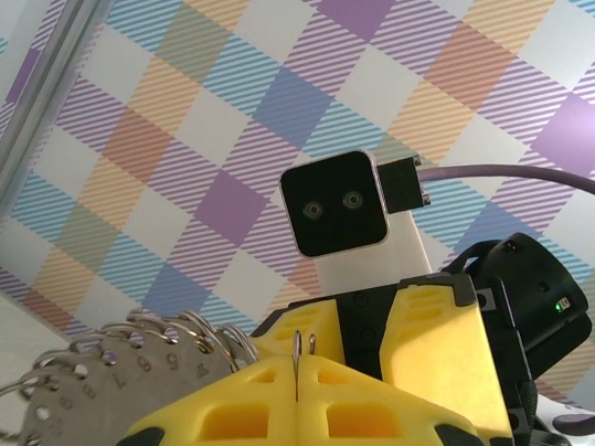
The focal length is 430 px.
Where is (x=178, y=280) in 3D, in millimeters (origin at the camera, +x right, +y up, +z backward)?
(-191, -93, -694)

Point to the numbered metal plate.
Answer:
[63,413]

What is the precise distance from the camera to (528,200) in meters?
0.607

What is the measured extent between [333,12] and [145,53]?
28.5cm

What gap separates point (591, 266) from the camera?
61.2 cm

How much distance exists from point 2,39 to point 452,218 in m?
0.654

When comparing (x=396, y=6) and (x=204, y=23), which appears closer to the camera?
(x=396, y=6)

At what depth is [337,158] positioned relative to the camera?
7.32 inches

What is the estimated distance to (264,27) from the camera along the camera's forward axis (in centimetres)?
61.2

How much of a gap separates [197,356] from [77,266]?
68.6 cm

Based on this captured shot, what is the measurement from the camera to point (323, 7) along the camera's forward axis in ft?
1.959

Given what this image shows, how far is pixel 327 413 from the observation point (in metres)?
0.069

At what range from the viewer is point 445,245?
0.632 meters

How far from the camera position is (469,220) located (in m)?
0.622

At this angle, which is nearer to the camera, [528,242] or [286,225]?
[528,242]

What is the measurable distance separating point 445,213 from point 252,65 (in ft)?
1.154

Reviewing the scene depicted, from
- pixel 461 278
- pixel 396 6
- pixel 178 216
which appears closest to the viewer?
pixel 461 278

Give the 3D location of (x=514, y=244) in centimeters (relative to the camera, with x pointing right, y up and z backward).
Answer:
(12.3, -1.2, -24.5)
